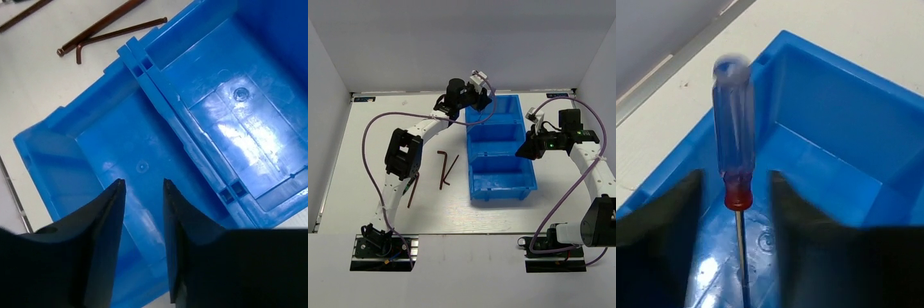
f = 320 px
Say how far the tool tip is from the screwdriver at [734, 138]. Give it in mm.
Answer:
34
